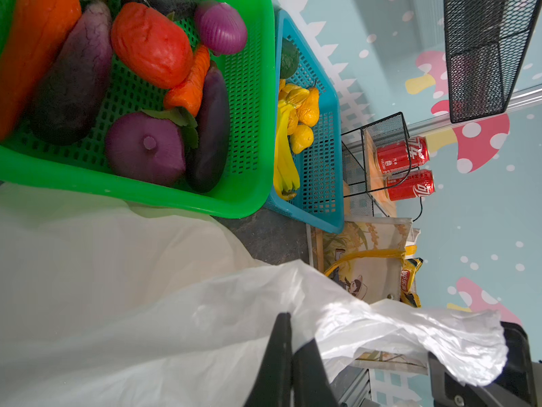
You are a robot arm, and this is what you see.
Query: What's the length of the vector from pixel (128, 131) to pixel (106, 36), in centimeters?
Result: ~9.6 cm
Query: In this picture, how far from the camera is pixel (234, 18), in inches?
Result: ~12.6 in
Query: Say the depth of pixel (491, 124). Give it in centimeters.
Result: ~63.4 cm
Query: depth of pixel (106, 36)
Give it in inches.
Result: ~9.3 in
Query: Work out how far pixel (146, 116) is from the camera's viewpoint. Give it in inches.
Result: ~9.2 in
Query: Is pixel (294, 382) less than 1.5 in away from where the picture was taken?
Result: Nope
